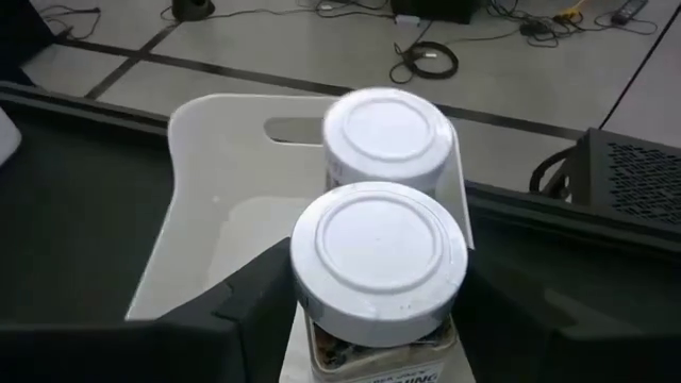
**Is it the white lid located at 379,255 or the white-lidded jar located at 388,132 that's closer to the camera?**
white lid

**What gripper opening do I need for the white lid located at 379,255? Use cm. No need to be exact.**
4

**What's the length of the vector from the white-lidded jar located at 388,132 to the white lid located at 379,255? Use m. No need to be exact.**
0.05

